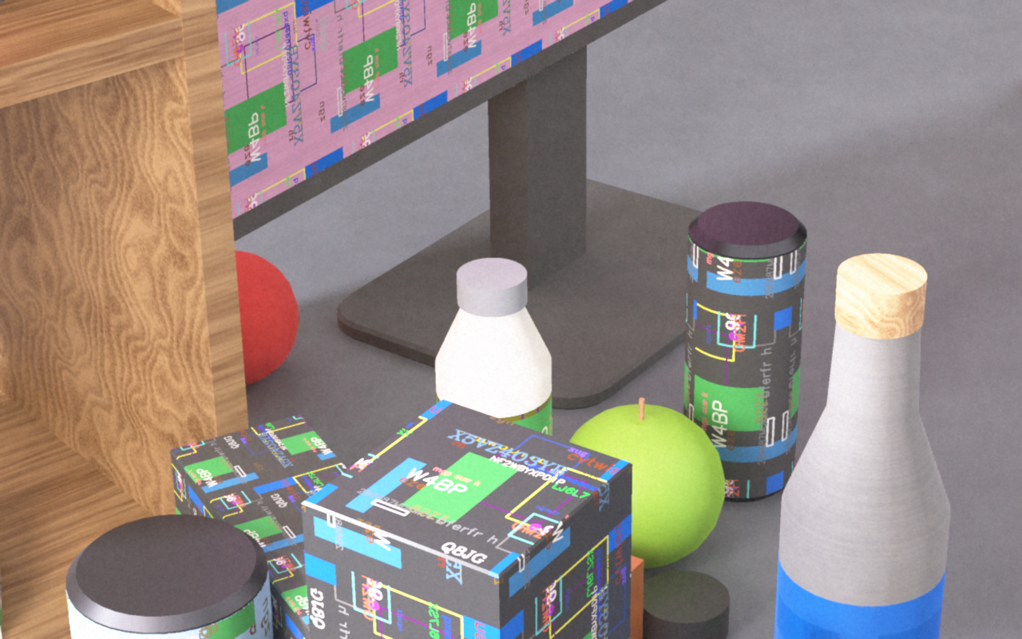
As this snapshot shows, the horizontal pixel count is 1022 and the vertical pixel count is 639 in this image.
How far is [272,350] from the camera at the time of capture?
1163 mm

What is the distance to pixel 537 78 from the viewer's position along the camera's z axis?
1205 mm

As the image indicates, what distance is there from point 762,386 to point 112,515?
300mm

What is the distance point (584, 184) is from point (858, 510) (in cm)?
49.1

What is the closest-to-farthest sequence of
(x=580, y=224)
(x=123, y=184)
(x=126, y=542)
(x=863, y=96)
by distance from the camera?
1. (x=126, y=542)
2. (x=123, y=184)
3. (x=580, y=224)
4. (x=863, y=96)

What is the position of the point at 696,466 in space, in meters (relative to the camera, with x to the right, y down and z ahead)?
(0.080, 0.063, 1.012)

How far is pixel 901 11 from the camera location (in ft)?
5.37

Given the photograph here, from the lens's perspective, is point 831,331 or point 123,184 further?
point 831,331

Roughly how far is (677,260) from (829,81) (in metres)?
0.30

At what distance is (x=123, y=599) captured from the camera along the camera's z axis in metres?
0.84

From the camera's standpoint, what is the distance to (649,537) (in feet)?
3.31

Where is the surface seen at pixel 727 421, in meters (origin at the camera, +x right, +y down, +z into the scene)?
(0.099, 0.046, 1.065)

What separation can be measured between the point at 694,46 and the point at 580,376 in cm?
47.1

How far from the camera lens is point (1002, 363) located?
1.20 m

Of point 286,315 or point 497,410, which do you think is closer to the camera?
point 497,410

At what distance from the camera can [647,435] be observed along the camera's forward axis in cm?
101.3

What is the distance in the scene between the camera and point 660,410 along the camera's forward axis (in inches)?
40.63
